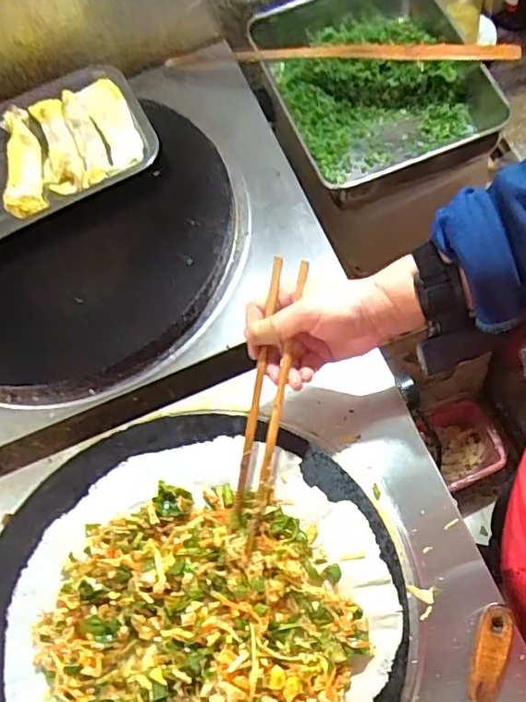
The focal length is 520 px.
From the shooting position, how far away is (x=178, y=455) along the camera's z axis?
51.4 cm

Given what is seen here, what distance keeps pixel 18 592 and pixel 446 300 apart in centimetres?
45.2

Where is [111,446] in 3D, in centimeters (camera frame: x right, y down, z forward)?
(-14.0, 10.5, 53.8)

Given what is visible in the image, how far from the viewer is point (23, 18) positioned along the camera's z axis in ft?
2.577

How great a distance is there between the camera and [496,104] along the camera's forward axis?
70.6 cm

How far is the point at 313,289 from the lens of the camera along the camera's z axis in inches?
18.51

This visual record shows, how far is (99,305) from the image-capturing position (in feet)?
2.028

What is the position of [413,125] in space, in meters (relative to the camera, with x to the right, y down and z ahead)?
(0.203, -0.265, 0.735)

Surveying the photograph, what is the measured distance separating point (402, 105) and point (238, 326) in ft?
1.242

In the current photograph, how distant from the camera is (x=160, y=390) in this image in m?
0.602

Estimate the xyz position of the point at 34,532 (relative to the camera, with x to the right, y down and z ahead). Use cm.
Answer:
(-20.3, 17.7, 50.2)

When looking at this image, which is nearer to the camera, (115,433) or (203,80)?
(115,433)

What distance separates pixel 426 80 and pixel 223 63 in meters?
0.252

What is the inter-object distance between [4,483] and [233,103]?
1.729 ft

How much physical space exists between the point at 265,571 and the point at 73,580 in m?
0.175

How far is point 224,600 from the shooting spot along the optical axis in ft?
1.371

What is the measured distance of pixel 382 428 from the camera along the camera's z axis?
0.515m

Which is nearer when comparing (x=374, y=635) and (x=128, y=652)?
(x=374, y=635)

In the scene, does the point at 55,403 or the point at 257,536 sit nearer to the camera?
the point at 257,536

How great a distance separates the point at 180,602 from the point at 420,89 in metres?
0.676

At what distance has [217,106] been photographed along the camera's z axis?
0.765 meters

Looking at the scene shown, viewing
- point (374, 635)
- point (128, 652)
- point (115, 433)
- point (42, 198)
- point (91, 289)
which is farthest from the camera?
point (42, 198)

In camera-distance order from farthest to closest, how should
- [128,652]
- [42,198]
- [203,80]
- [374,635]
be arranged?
1. [203,80]
2. [42,198]
3. [128,652]
4. [374,635]
